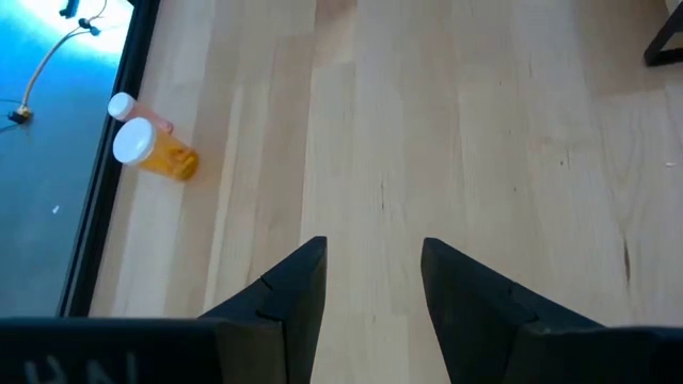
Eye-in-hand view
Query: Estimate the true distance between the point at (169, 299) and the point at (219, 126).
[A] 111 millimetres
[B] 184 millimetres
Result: [B]
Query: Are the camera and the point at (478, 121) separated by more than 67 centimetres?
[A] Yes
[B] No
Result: [B]
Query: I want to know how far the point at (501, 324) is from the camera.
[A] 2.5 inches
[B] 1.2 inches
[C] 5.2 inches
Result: [A]
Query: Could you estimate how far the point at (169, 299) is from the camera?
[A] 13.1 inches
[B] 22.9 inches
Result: [A]
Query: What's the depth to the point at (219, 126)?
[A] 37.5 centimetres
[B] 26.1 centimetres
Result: [A]
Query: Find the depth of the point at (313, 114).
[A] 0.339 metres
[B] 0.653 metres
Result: [A]
